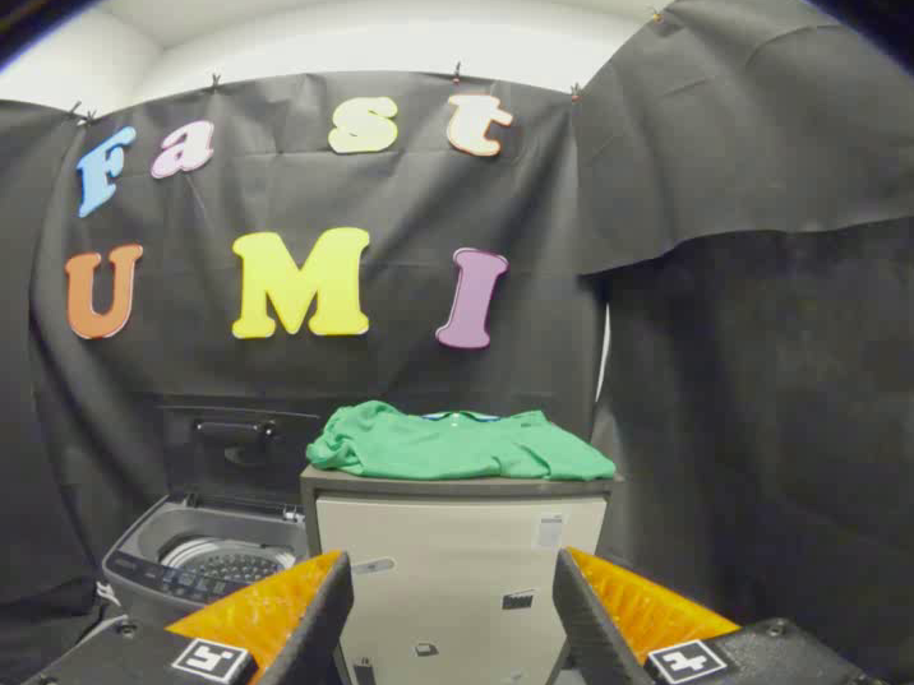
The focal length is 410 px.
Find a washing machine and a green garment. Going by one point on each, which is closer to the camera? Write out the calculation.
Washing machine: pixel (220, 536), depth: about 67.7 cm
Green garment: pixel (378, 444), depth: about 51.7 cm
Depths: 51.7 < 67.7
Closer to the camera: green garment
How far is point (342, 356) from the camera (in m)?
1.005
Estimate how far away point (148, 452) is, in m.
0.968
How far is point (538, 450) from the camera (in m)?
0.518
